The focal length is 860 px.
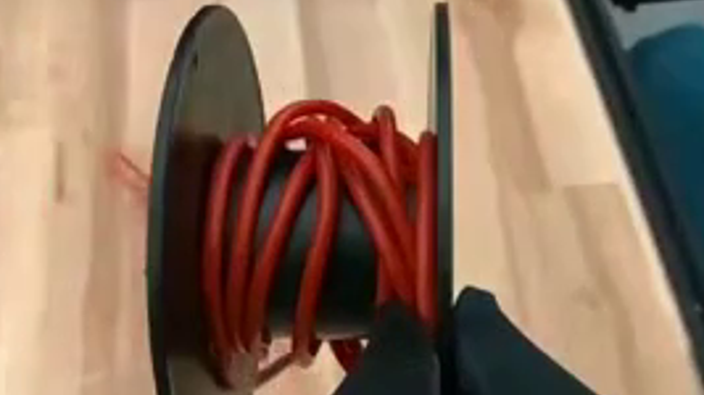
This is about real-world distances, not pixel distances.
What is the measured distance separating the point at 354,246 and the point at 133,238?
27.2 cm

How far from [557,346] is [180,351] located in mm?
251

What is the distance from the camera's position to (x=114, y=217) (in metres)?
0.38

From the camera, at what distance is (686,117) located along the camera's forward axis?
0.53 m

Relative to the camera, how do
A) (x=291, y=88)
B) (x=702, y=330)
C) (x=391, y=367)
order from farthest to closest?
(x=291, y=88) > (x=702, y=330) > (x=391, y=367)

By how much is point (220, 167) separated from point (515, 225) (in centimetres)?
26.3

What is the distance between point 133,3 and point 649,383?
319mm

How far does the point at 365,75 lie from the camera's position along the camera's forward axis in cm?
42.5

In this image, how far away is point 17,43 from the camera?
0.44 metres

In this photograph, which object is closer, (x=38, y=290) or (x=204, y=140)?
(x=204, y=140)

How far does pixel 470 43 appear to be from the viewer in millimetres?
436

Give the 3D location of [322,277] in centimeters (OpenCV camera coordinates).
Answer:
(-0.4, 1.1, 12.1)

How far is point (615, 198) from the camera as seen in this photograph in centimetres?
38.0

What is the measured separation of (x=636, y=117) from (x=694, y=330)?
0.11 meters

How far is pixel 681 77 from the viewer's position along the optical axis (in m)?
0.53

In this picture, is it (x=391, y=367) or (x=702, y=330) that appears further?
(x=702, y=330)

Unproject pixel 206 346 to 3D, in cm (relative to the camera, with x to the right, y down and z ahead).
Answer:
(-2.1, 2.2, 12.5)

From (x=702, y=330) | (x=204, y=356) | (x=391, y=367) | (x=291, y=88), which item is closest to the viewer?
(x=391, y=367)

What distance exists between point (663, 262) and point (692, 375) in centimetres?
5.1

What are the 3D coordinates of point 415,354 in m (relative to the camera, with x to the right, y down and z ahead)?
(0.007, 0.016, 0.089)

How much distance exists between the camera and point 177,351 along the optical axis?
0.384 ft

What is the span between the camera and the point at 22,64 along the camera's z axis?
43.6 centimetres
